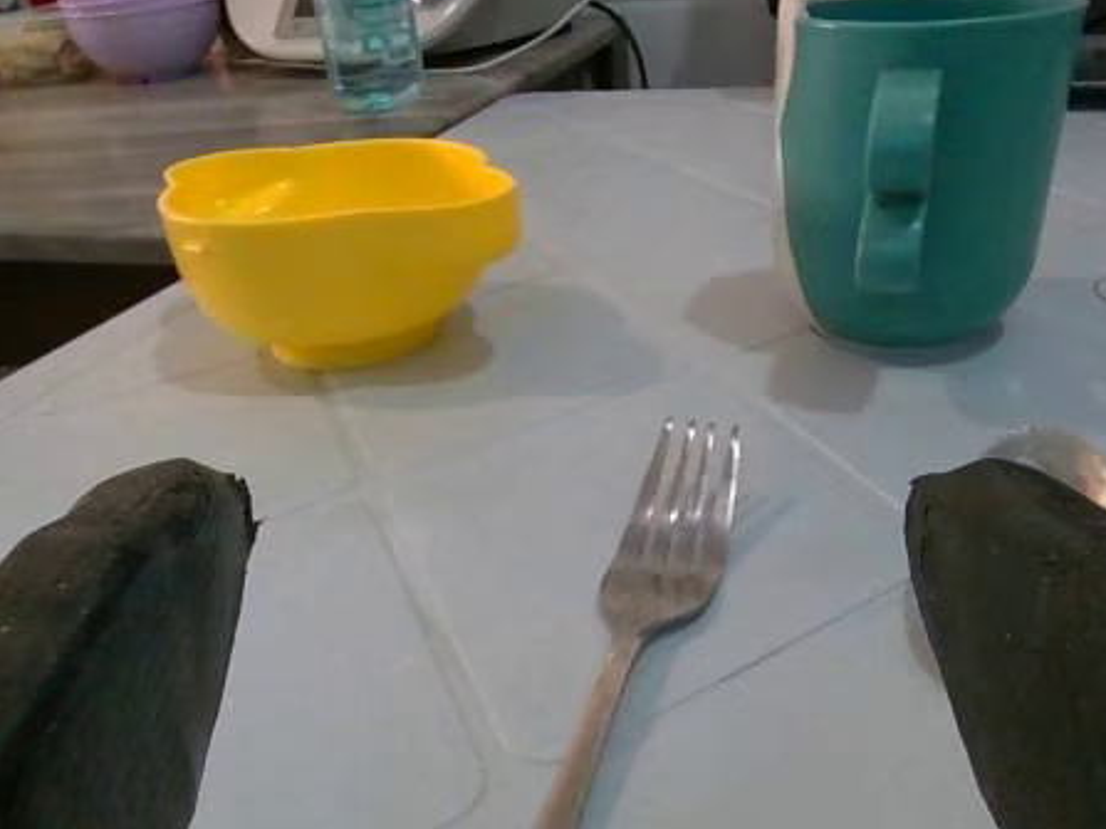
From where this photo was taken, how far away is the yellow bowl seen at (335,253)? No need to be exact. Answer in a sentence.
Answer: Along the camera's viewing axis, the yellow bowl seen at (335,253) is 11 in out.
